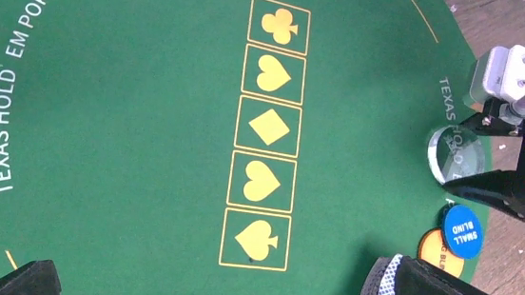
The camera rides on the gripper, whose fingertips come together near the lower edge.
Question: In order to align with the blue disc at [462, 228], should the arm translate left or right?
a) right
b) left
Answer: a

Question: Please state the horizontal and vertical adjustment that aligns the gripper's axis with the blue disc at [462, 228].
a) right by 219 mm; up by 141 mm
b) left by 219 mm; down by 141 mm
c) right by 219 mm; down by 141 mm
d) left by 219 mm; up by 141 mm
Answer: c

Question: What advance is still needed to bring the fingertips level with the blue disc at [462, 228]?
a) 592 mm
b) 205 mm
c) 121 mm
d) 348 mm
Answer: b

